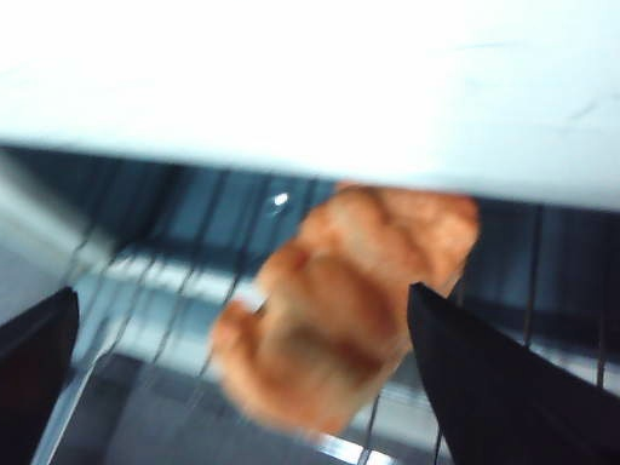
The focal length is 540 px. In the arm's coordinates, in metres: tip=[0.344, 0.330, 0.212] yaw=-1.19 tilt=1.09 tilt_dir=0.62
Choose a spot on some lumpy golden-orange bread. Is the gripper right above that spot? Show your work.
Lumpy golden-orange bread: pixel (303, 361)
Spot straight below the gripper: (325, 385)
Offset right in the picture ≈ -0.005 m
Offset up in the picture ≈ 0.006 m
Picture right, in the arm's axes = (cos(yaw), sin(yaw)) = (cos(-1.19), sin(-1.19)) = (0.372, -0.928)
Picture up, in the arm's axes = (-sin(yaw), cos(yaw)) = (0.928, 0.372)
Move = offset right * picture right + offset up * picture up = -0.005 * (0.372, -0.928) + 0.006 * (0.928, 0.372) = (0.004, 0.007) m
Goal = tip + move = (0.344, 0.330) + (0.004, 0.007) = (0.348, 0.337) m
Length of the move = sqrt(0.004^2 + 0.007^2) = 0.008 m
Lined up (within 0.02 m)? 0.008 < 0.02, so yes
